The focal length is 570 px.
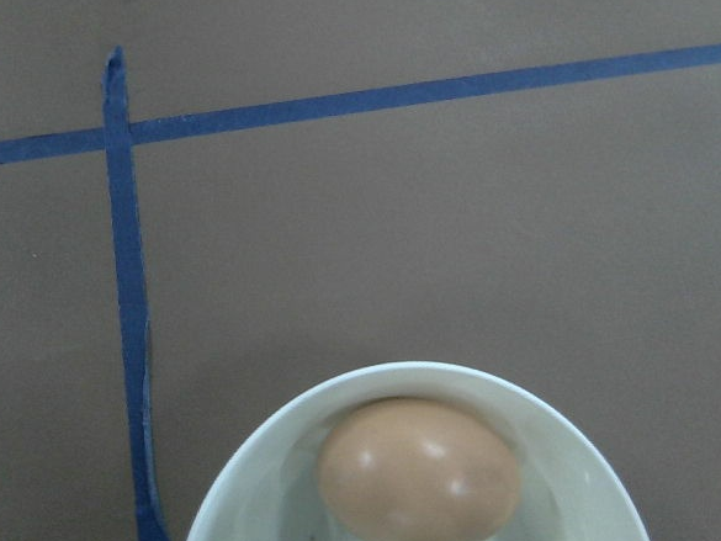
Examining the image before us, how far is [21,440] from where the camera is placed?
0.19 meters

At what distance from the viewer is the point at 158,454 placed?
191mm

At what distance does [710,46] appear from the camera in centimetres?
26.0

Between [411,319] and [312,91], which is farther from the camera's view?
[312,91]

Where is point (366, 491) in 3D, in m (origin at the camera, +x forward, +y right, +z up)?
(0.167, 0.002, -0.064)

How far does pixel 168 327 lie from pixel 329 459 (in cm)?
7.5

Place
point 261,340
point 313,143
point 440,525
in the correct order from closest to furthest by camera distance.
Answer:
point 440,525
point 261,340
point 313,143

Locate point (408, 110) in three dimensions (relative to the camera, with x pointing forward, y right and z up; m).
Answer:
(0.238, 0.020, 0.067)

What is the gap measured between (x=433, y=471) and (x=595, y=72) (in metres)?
0.19

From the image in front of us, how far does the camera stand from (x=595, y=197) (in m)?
0.23

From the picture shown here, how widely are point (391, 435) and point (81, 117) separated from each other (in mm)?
171

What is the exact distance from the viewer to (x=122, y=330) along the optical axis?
0.20 meters

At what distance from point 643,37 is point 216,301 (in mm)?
221

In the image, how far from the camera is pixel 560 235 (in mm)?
226

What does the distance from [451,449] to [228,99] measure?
0.16 m

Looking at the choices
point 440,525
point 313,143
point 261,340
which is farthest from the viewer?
point 313,143

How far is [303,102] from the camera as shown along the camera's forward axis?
235 millimetres

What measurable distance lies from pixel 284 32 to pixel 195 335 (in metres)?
0.14

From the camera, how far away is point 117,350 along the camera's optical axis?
0.20m

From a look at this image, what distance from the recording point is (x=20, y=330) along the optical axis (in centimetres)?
19.9

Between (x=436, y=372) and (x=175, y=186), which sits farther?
(x=175, y=186)

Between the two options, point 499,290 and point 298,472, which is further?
point 499,290

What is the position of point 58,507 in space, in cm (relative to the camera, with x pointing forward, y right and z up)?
(18.4, -9.7, -7.6)
